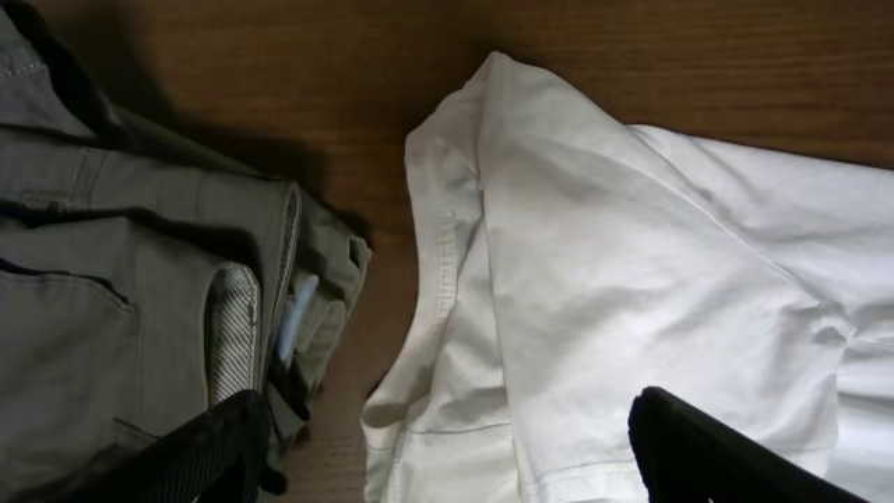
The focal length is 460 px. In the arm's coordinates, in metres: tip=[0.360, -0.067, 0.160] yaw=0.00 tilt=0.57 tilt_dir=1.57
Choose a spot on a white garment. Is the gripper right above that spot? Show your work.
White garment: at (650, 257)
Where the gripper would land: (448, 342)
Gap right in the image: about 0.112 m
Gap up in the image: about 0.049 m
Image right, in the arm's axes = (cos(yaw), sin(yaw)) = (cos(0.00), sin(0.00)) = (1.000, 0.000)
Image up, in the arm's axes = (-sin(yaw), cos(yaw)) = (0.000, 1.000)
Move = gap right * image right + gap up * image up = 0.112 * (1.000, 0.000) + 0.049 * (0.000, 1.000) = (0.112, 0.049) m
New position = tip + move = (0.360, -0.067) + (0.112, 0.049) = (0.472, -0.018) m
Length of the move = sqrt(0.112^2 + 0.049^2) = 0.122 m
Lined up (within 0.02 m)? 0.122 >= 0.02, so no
